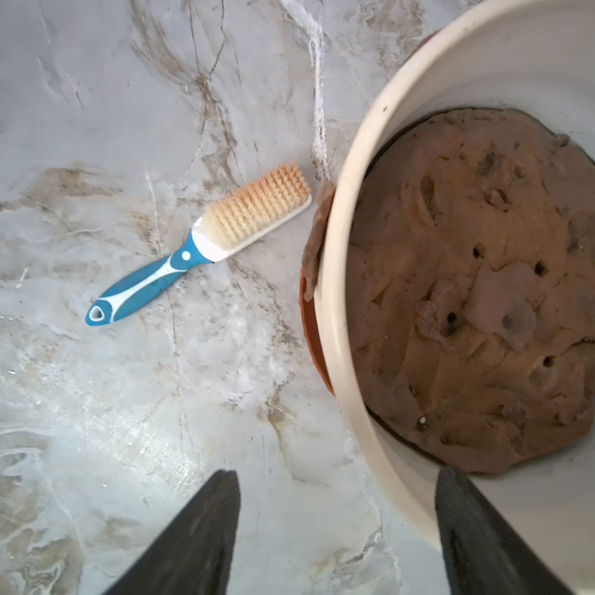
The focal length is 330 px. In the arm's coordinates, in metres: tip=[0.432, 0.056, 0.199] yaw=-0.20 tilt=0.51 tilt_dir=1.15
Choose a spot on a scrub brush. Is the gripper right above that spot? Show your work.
Scrub brush: at (255, 209)
Spot straight below the gripper: (314, 368)
Gap right in the picture ≈ -0.045 m
Gap up in the picture ≈ 0.111 m
Picture right, in the arm's axes = (cos(yaw), sin(yaw)) = (cos(-0.20), sin(-0.20)) = (0.980, -0.199)
Picture up, in the arm's axes = (-sin(yaw), cos(yaw)) = (0.199, 0.980)
Move = gap right * picture right + gap up * picture up = -0.045 * (0.980, -0.199) + 0.111 * (0.199, 0.980) = (-0.022, 0.118) m
Target = tip + move = (0.432, 0.056) + (-0.022, 0.118) = (0.410, 0.174) m
Length of the move = sqrt((-0.022)^2 + 0.118^2) = 0.120 m
Lined up (within 0.02 m)? 0.120 >= 0.02, so no
